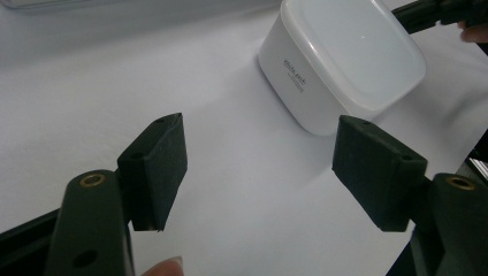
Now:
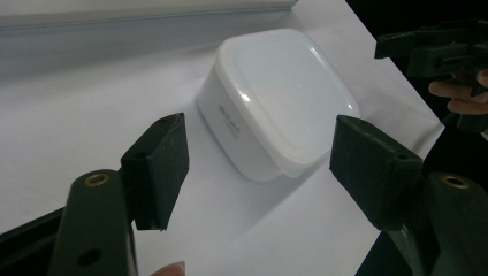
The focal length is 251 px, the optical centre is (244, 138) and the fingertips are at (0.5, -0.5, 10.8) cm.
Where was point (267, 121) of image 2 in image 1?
[336, 70]
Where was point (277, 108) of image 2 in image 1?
[345, 58]
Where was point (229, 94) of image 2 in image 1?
[298, 46]
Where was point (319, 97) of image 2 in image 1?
[384, 46]
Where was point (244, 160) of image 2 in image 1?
[308, 113]
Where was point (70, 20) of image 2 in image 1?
out of view
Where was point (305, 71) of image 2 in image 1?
[368, 23]
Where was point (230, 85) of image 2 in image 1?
[299, 37]
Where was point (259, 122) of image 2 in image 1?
[329, 71]
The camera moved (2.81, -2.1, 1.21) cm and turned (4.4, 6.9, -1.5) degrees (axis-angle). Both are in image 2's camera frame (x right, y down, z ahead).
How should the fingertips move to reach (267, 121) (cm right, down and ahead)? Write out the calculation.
In image 1: (336, 70)
Lens distortion: small
Corrected for the turn = (336, 70) rotated by (-4.4, -6.9, 1.5) degrees = (303, 94)
Disparity in x = 303 − 267 = 36 px
Pixels from centre = 303 − 244 = 59 px
Depth = (focal length × move right − pixels from centre × move ahead) ÷ disparity = (251 × 2.81 − 59 × 1.21) ÷ 36 = (705.31 − 71.39) ÷ 36 = 633.92 ÷ 36 = 17.6 cm
Right of the camera = (x − centre x) × depth ÷ focal length = (267 − 244) × 17.6 ÷ 251 = 1.6 cm
Down from the camera = (y − centre y) × depth ÷ focal length = (121 − 138) × 17.6 ÷ 251 = -1.2 cm
From the fingertips = (right, down, depth) − fingertips = (1.6, -1.2, 17.6) − (0.5, -0.5, 10.8) = (1.1, -0.7, 6.8) cm
Would closing now pinch that exact spot? no
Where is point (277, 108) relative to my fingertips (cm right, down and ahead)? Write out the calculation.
In image 1: (345, 58)
Lens distortion: small
Corrected for the turn = (345, 58) rotated by (-4.4, -6.9, 1.5) degrees = (311, 84)
Disparity in x = 311 − 277 = 34 px
Pixels from centre = 311 − 244 = 67 px
Depth = (focal length × move right − pixels from centre × move ahead) ÷ disparity = (251 × 2.81 − 67 × 1.21) ÷ 34 = (705.31 − 81.07) ÷ 34 = 624.24 ÷ 34 = 18.4 cm
Right of the camera = (x − centre x) × depth ÷ focal length = (277 − 244) × 18.4 ÷ 251 = 2.4 cm
Down from the camera = (y − centre y) × depth ÷ focal length = (108 − 138) × 18.4 ÷ 251 = -2.2 cm
From the fingertips = (right, down, depth) − fingertips = (2.4, -2.2, 18.4) − (0.5, -0.5, 10.8) = (1.9, -1.7, 7.6) cm
Would closing now pinch that exact spot? no
